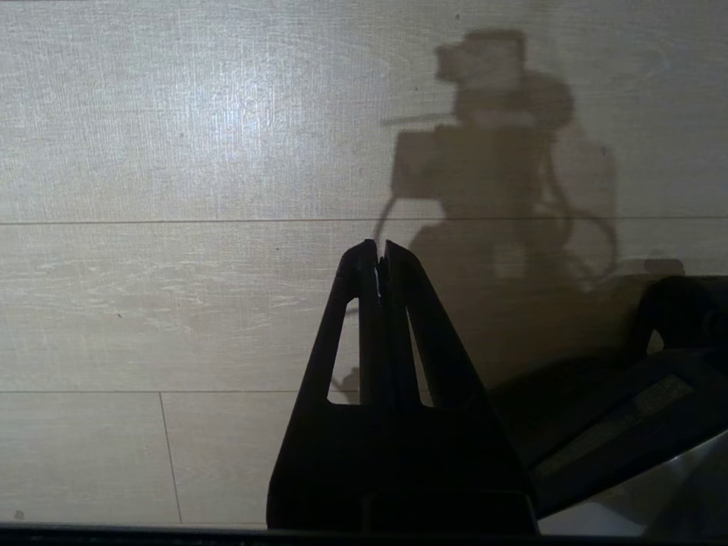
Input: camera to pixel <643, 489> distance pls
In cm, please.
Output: around 30.4 centimeters
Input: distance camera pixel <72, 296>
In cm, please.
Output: around 49.6 centimeters
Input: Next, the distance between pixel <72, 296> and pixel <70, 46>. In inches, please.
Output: around 9.5 inches
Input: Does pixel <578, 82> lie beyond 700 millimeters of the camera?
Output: no
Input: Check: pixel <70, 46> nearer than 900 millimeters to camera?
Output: yes
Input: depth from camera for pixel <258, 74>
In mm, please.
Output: around 433 millimeters
